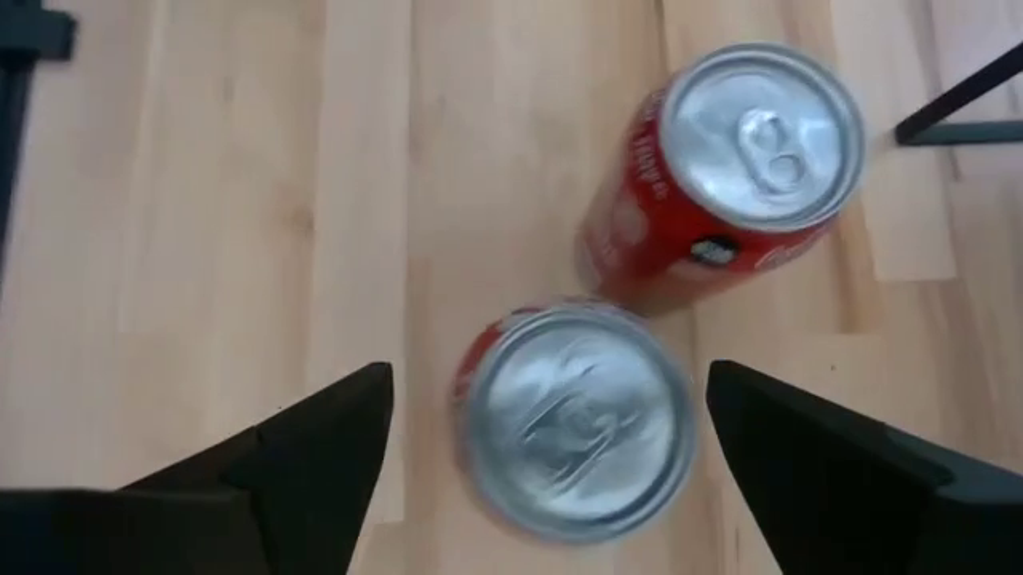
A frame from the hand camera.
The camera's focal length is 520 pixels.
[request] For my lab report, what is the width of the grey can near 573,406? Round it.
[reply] 6 centimeters
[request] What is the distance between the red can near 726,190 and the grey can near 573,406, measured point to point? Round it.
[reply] 7 centimeters
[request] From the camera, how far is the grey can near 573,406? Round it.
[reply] 12 centimeters
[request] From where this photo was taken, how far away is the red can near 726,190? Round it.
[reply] 13 centimeters
